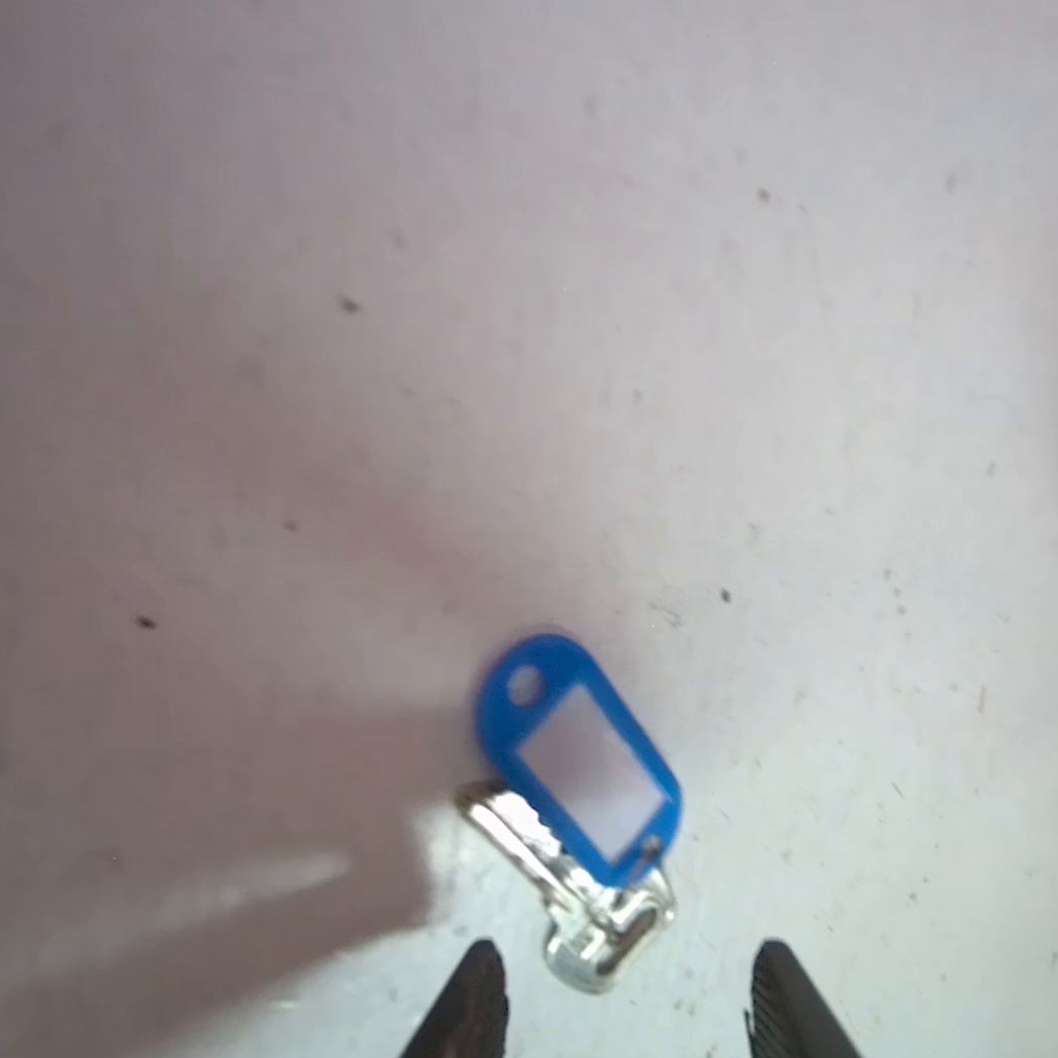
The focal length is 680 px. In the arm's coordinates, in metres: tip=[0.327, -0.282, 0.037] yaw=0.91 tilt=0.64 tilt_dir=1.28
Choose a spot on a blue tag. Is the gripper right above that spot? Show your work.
Blue tag: at (580, 759)
Spot straight below the gripper: (530, 884)
Error right in the picture ≈ 0.010 m
Error up in the picture ≈ 0.019 m
Picture right, in the arm's axes = (cos(yaw), sin(yaw)) = (cos(0.91), sin(0.91)) = (0.614, 0.790)
Picture up, in the arm's axes = (-sin(yaw), cos(yaw)) = (-0.790, 0.614)
Move = error right × picture right + error up × picture up = 0.010 × (0.614, 0.790) + 0.019 × (-0.790, 0.614) = (-0.009, 0.020) m
Goal = tip + move = (0.327, -0.282) + (-0.009, 0.020) = (0.318, -0.262) m
Distance to move = √((-0.009)² + 0.020²) = 0.022 m
Lined up (within 0.02 m)? 0.022 ≥ 0.02, so no
